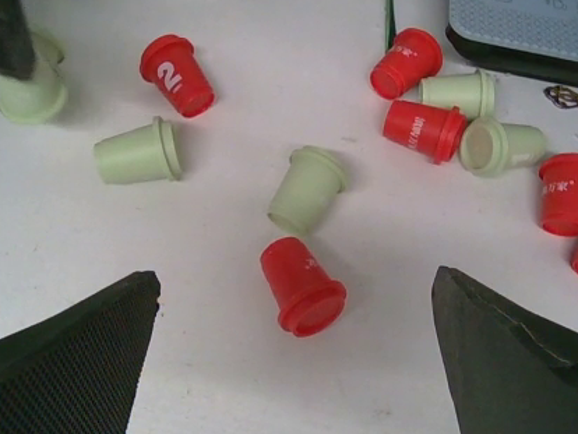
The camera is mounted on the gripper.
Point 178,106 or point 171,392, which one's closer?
Closer: point 171,392
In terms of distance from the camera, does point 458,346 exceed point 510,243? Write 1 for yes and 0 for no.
0
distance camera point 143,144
I'd estimate 295mm.
